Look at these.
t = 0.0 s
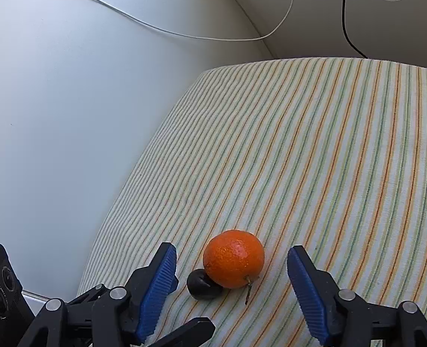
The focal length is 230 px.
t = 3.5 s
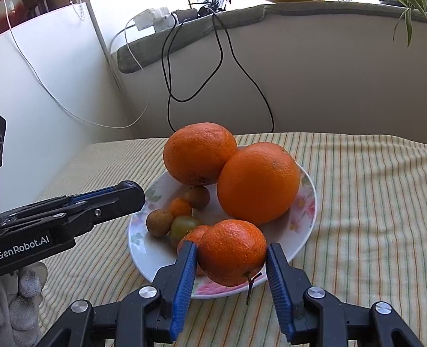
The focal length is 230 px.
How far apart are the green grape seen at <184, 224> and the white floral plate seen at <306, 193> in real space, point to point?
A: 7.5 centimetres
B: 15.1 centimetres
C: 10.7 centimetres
C
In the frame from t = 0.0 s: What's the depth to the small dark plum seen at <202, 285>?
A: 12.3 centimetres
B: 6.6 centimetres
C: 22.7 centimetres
A
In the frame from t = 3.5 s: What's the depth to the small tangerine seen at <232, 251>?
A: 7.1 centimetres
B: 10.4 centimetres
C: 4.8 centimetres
B
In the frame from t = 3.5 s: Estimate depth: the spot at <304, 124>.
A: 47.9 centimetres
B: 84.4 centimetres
A
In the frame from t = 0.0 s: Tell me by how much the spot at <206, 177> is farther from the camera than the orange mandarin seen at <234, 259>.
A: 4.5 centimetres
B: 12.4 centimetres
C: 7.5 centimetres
C
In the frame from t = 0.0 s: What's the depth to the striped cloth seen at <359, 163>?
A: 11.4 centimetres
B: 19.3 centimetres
A
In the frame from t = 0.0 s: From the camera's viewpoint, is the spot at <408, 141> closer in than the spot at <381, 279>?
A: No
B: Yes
A
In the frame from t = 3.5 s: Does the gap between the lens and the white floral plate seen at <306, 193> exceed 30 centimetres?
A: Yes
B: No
B
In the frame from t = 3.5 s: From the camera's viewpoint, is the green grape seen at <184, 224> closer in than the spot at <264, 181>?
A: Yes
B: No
B
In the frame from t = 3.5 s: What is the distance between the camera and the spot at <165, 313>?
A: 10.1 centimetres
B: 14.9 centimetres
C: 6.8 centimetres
C
